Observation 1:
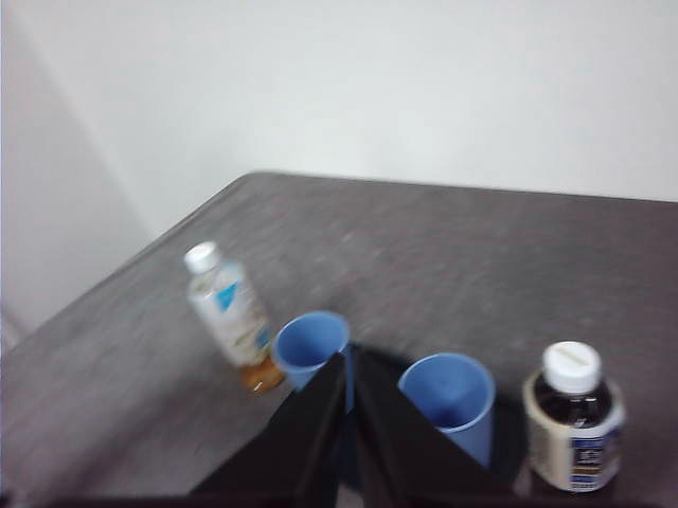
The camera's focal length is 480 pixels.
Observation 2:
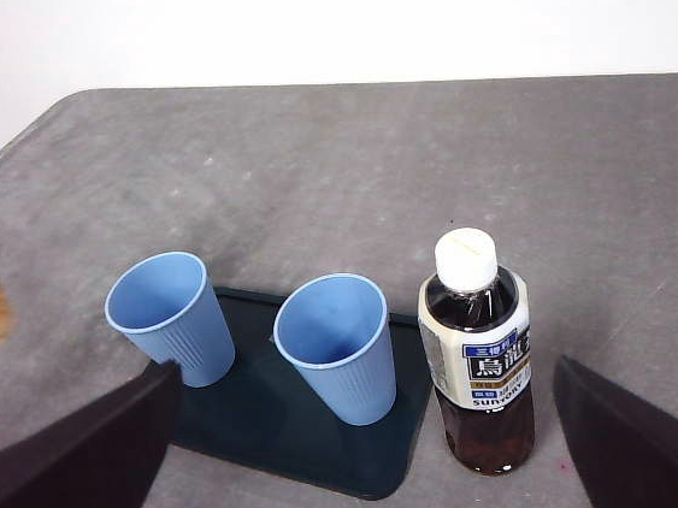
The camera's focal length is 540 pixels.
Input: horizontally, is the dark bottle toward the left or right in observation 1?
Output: right
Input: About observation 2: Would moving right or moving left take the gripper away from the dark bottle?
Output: left
